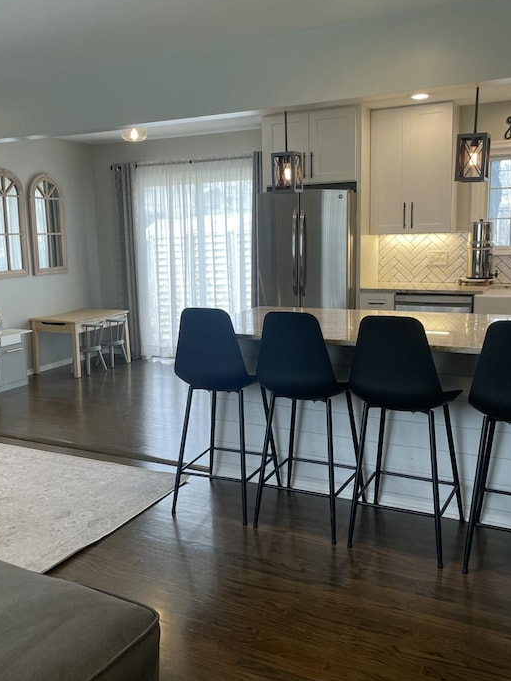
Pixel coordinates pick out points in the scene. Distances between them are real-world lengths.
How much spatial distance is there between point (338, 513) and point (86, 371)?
14.2ft

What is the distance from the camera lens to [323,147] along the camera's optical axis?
5.43 metres

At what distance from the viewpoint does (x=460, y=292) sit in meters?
5.23

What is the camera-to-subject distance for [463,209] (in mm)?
5771

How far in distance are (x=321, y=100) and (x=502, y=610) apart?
2.58 m

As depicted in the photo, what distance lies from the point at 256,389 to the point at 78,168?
198 inches

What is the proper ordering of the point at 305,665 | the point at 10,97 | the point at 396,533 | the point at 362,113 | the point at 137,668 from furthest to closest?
1. the point at 362,113
2. the point at 10,97
3. the point at 396,533
4. the point at 305,665
5. the point at 137,668

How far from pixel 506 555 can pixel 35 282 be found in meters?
5.74

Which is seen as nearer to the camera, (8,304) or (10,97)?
(10,97)

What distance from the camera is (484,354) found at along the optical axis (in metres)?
2.72

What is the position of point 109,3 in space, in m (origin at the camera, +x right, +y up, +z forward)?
(-0.68, 1.57, 2.89)

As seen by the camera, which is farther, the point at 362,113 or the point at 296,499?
the point at 362,113

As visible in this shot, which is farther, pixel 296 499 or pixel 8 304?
pixel 8 304

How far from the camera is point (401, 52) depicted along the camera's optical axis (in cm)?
319

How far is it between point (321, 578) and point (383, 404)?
0.82m

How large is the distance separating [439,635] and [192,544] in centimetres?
122

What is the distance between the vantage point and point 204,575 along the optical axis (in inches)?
112

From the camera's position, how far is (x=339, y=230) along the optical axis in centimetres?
529

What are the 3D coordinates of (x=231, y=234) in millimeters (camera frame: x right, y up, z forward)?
(-271, 1195, 7108)

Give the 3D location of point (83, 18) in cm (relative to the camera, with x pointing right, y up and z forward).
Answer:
(-86, 160, 309)

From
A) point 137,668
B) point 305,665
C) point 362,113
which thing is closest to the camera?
point 137,668

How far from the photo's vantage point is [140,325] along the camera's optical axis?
310 inches

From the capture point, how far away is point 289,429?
3705 mm
